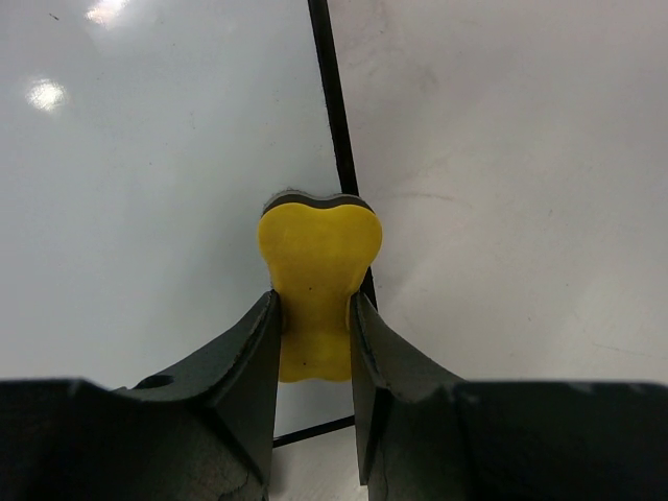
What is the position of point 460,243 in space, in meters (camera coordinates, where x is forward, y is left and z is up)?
(0.238, -0.075, 0.007)

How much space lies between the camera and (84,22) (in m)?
0.28

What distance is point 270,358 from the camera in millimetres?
112

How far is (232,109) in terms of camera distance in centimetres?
26.1

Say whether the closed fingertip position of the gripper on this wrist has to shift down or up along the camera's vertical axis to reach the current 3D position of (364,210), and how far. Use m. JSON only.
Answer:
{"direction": "up", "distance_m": 0.031}

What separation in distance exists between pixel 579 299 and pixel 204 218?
0.724 ft

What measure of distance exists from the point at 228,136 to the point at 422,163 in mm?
122

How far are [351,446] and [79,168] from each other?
22.8 cm

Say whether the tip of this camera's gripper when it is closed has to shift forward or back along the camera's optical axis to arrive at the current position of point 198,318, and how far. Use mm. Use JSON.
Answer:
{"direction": "forward", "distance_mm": 77}

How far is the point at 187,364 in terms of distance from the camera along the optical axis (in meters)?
0.09

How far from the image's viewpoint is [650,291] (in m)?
0.23

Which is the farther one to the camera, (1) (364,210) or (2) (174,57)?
(2) (174,57)

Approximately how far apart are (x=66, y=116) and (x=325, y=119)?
0.545ft

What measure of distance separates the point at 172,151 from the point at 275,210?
0.509 feet

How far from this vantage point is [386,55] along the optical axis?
27.2 cm

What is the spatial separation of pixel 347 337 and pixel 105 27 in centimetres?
27.7

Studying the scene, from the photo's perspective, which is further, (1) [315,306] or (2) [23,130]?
(2) [23,130]

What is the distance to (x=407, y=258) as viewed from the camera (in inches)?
9.27

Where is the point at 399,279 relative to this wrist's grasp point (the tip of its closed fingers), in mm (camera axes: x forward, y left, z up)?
(83, -43, 4)

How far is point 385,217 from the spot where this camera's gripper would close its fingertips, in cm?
10.7

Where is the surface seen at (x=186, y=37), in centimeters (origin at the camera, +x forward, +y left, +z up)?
(27.5, 9.8, 14.8)

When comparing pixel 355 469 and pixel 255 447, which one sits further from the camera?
pixel 355 469

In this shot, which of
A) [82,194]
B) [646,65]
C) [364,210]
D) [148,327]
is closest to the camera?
[364,210]

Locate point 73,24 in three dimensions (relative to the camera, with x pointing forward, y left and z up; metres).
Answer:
(0.279, 0.178, 0.159)

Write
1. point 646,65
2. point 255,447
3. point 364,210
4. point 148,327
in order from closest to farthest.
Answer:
point 255,447 → point 364,210 → point 148,327 → point 646,65

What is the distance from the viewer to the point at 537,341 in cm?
22.4

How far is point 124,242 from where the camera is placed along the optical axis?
238 millimetres
